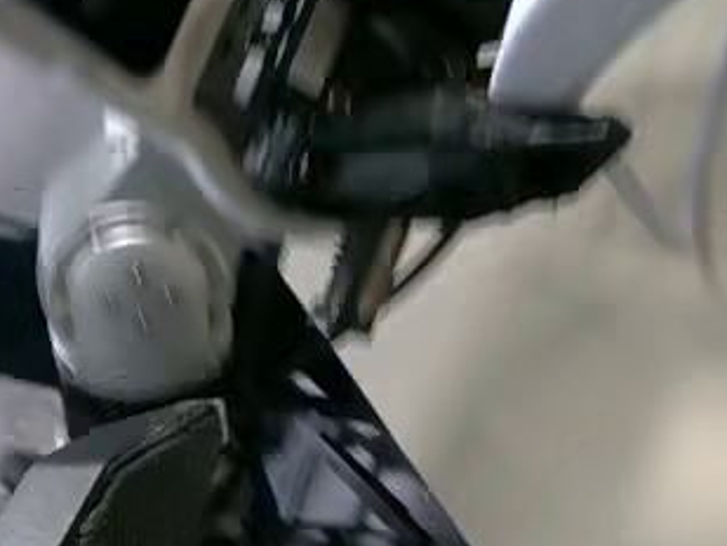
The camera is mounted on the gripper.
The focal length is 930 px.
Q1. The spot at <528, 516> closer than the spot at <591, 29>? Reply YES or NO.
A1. NO

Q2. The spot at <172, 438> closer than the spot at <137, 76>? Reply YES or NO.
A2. YES

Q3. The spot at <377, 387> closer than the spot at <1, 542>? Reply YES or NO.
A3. NO

